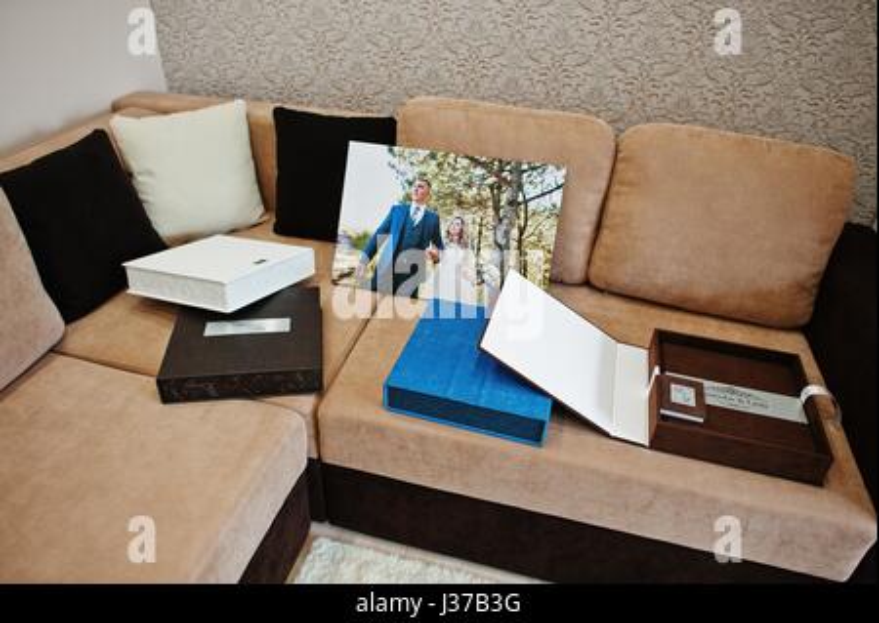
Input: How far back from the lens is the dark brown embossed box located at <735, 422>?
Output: 153.9 centimeters
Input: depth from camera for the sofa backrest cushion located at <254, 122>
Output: 219.7 centimeters
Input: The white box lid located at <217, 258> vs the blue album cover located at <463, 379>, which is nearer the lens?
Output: the blue album cover
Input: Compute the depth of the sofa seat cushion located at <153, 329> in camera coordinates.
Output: 181.0 centimeters
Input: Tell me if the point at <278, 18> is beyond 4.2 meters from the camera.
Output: nope
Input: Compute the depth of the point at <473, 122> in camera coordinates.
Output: 196.6 centimeters
